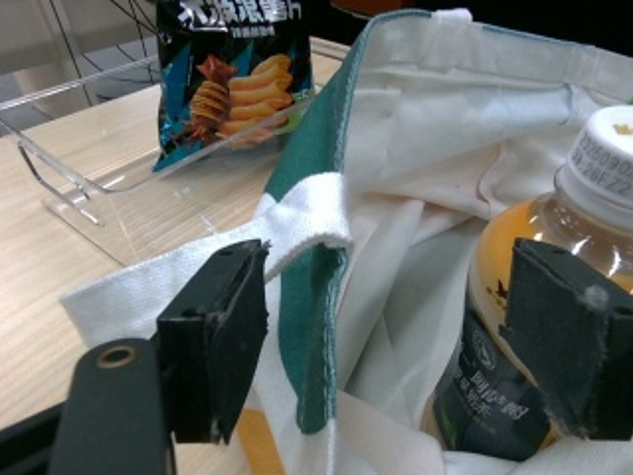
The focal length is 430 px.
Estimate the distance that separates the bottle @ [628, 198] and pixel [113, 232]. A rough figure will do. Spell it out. Twenty-five centimetres
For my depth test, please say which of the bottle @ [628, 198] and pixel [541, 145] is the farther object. Pixel [541, 145]
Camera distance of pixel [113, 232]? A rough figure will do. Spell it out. Twenty-six centimetres
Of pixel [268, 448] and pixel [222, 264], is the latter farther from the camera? No
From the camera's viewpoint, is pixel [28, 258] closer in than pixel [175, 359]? No
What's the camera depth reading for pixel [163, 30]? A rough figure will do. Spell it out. Thirty-one centimetres
